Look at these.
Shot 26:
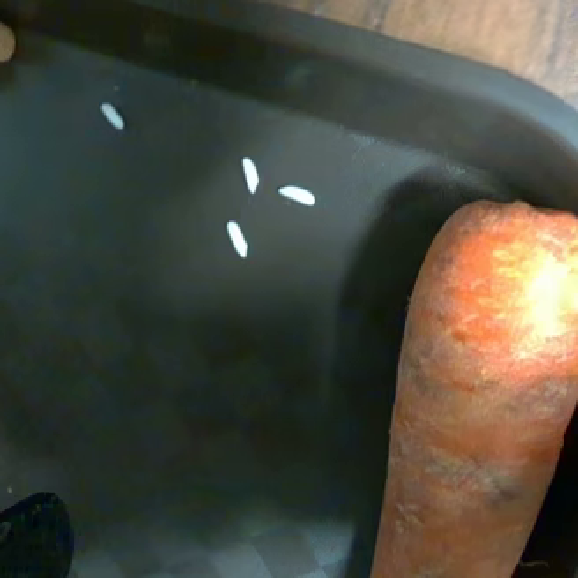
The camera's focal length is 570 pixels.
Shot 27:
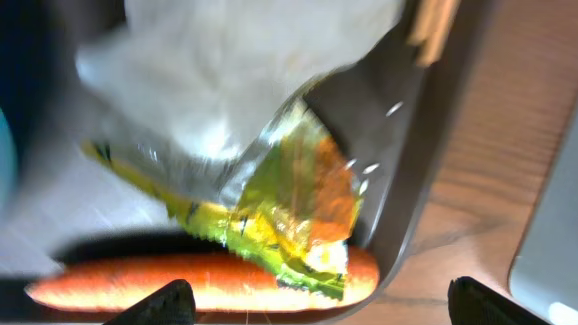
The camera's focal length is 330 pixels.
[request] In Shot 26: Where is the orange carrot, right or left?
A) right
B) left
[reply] A) right
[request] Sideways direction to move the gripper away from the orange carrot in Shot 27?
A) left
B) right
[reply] B) right
